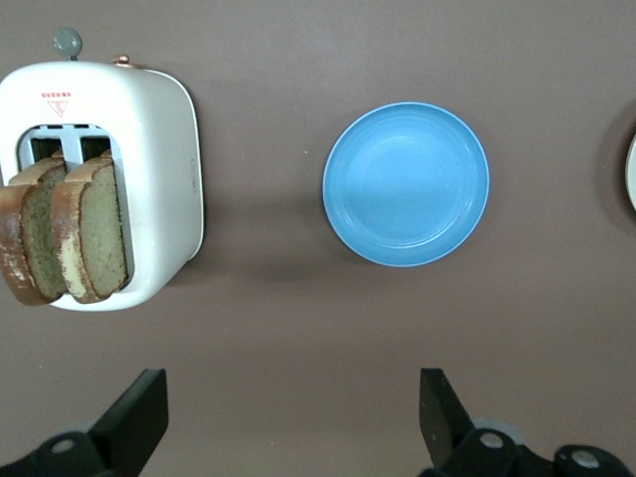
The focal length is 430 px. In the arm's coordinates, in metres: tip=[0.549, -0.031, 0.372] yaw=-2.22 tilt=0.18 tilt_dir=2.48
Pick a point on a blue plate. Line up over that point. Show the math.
Blue plate: at (405, 174)
Going straight down, the gripper lands at: (313, 185)
Offset right in the picture ~ 0.113 m
Offset up in the picture ~ 0.012 m
Picture right, in the arm's axes = (cos(yaw), sin(yaw)) = (cos(-2.22), sin(-2.22)) = (-0.605, -0.797)
Picture up, in the arm's axes = (-sin(yaw), cos(yaw)) = (0.797, -0.605)
Move = offset right * picture right + offset up * picture up = 0.113 * (-0.605, -0.797) + 0.012 * (0.797, -0.605) = (-0.059, -0.097) m
Target = tip + move = (0.549, -0.031) + (-0.059, -0.097) = (0.490, -0.128) m
Distance to move = sqrt((-0.059)**2 + (-0.097)**2) = 0.114 m
Lined up already (within 0.02 m)? 0.114 >= 0.02, so no
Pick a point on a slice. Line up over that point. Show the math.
Slice: at (21, 227)
Going straight down, the gripper lands at: (313, 185)
Offset right in the picture ~ -0.204 m
Offset up in the picture ~ 0.020 m, ignoring height (the point only appears below the landing spot because of the viewpoint)
Picture right, in the arm's axes = (cos(yaw), sin(yaw)) = (cos(-2.22), sin(-2.22)) = (-0.605, -0.797)
Picture up, in the arm's axes = (-sin(yaw), cos(yaw)) = (0.797, -0.605)
Move = offset right * picture right + offset up * picture up = -0.204 * (-0.605, -0.797) + 0.020 * (0.797, -0.605) = (0.139, 0.150) m
Target = tip + move = (0.549, -0.031) + (0.139, 0.150) = (0.688, 0.119) m
Distance to move = sqrt(0.139**2 + 0.150**2) = 0.205 m
Lined up already (within 0.02 m)? 0.205 >= 0.02, so no
